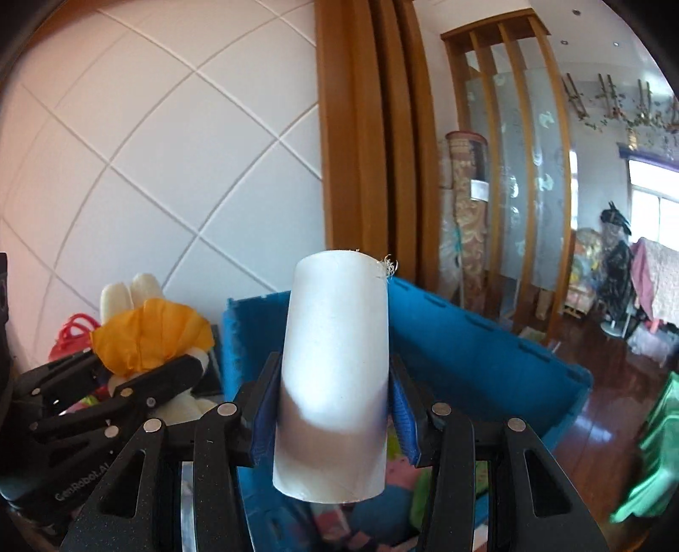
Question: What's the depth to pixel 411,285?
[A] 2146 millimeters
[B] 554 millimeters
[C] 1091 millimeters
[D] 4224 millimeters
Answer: B

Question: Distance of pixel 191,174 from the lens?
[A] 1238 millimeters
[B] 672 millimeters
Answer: B

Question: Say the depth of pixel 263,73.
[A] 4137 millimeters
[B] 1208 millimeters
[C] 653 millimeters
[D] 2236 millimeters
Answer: C

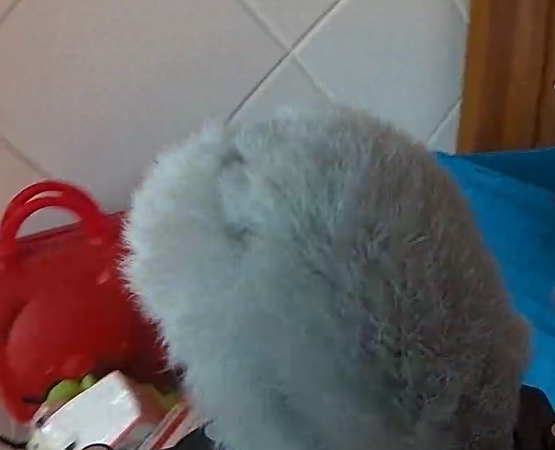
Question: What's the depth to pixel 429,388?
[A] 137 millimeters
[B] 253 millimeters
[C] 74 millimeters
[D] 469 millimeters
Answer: C

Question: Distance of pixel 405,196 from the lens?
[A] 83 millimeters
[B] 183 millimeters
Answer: A

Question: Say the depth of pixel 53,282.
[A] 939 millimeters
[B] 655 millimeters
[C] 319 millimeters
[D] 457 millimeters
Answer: D

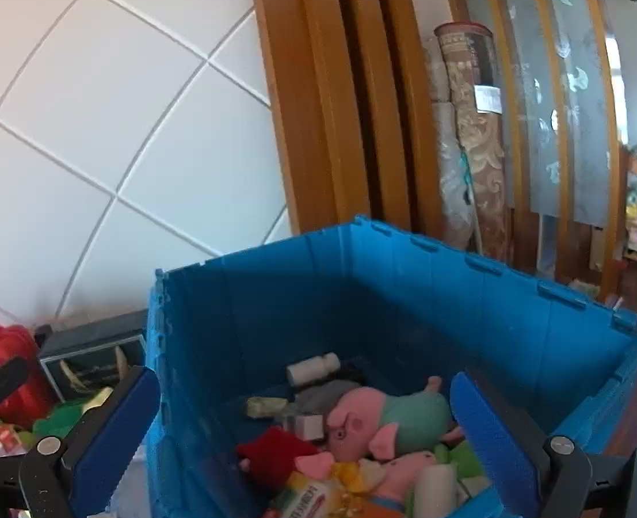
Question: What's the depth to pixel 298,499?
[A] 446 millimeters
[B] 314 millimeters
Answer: B

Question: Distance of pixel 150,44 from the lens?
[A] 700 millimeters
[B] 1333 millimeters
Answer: A

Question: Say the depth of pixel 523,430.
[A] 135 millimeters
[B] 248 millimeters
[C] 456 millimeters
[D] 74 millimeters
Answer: D

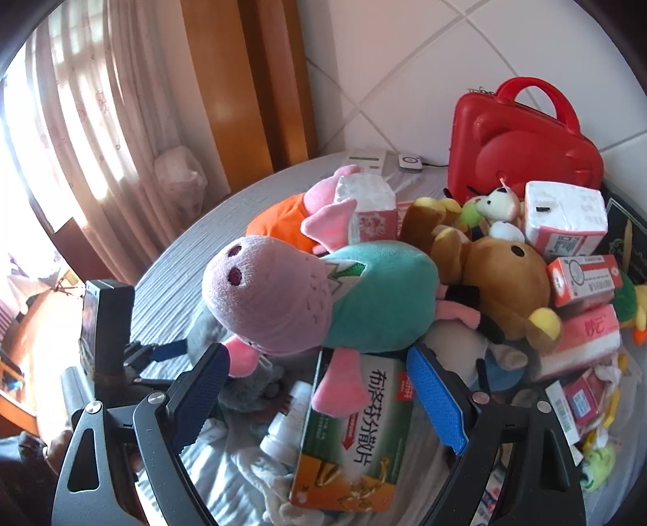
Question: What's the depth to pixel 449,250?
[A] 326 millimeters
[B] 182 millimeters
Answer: B

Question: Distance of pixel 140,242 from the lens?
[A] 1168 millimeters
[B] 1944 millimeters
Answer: A

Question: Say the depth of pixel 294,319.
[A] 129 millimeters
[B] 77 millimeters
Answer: A

